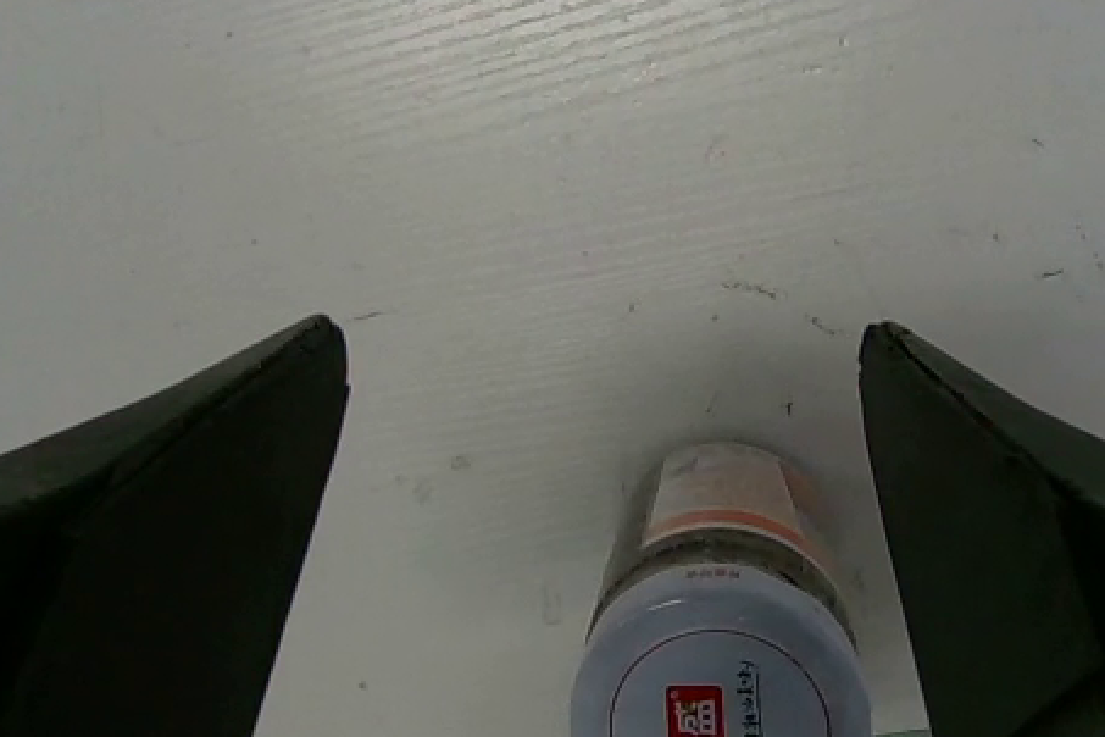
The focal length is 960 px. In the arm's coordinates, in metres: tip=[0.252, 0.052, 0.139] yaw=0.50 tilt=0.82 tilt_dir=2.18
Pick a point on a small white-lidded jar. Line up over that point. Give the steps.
Small white-lidded jar: pixel (720, 696)
Spot straight below the gripper: (670, 260)
Offset right in the picture ≈ 0.020 m
Offset up in the picture ≈ -0.077 m
Picture right, in the arm's axes = (cos(yaw), sin(yaw)) = (cos(0.50), sin(0.50)) = (0.878, 0.479)
Picture up, in the arm's axes = (-sin(yaw), cos(yaw)) = (-0.479, 0.878)
Move = offset right × picture right + offset up × picture up = 0.020 × (0.878, 0.479) + (-0.077) × (-0.479, 0.878) = (0.054, -0.058) m
New position = tip + move = (0.252, 0.052) + (0.054, -0.058) = (0.306, -0.006) m
Length of the move = √(0.054² + (-0.058)²) = 0.079 m
Lined up before moving (within 0.02 m)? 0.079 ≥ 0.02, so no
